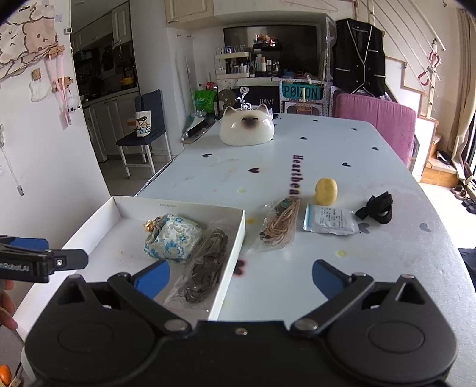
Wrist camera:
Q: Which side of the box seen at 113,235 is the white cat-shaped dish seen at 243,128 on in the image, left or right?
A. left
B. right
A: B.
Q: To get to the box seen at 113,235, which way along the depth axis does the white cat-shaped dish seen at 243,128 move, closer to the camera or farther from it?
A. closer
B. farther
A: A.
Q: Toward the white cat-shaped dish seen at 243,128 in the image: is the box seen at 113,235 moved up or down?
A. down
B. up
A: B.
